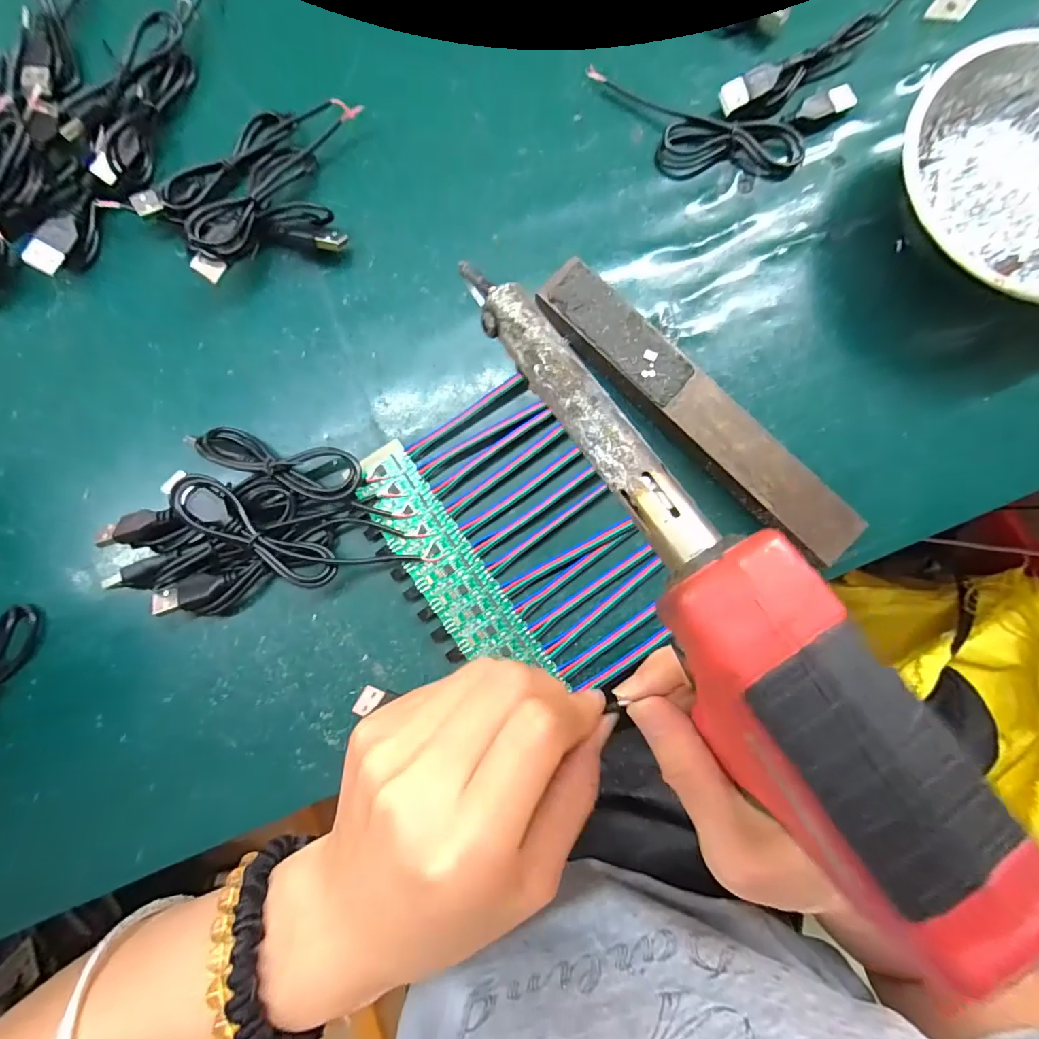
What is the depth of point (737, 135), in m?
0.256
